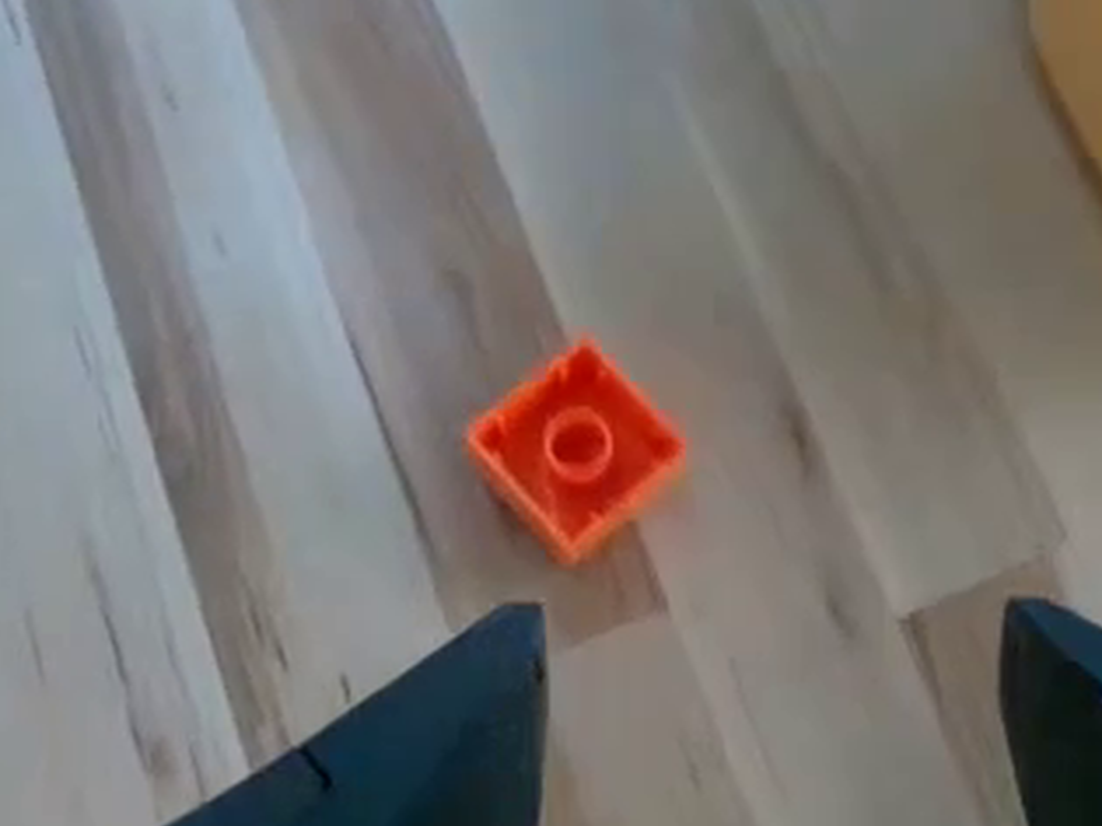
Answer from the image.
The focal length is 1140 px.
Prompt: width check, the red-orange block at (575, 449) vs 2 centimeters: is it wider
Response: Yes.

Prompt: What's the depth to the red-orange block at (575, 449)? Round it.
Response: Approximately 0.22 meters.

